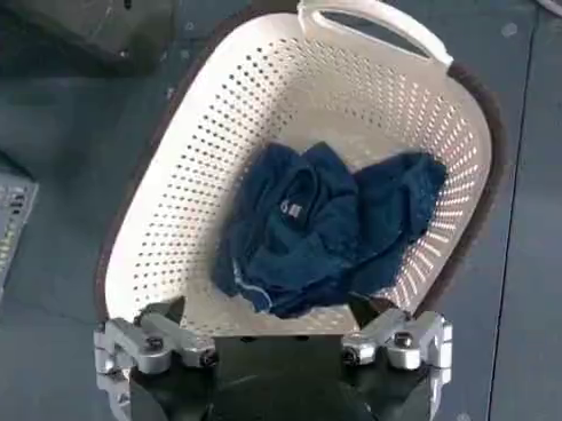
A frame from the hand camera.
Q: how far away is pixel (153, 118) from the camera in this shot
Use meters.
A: 0.458 meters
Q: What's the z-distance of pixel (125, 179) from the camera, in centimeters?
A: 47.2 centimeters
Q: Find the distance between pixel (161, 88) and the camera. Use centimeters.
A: 45.4 centimeters
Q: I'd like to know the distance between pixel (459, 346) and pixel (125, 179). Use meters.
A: 0.412 meters
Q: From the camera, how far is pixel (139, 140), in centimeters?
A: 46.5 centimeters
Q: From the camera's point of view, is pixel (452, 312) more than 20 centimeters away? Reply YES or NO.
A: YES
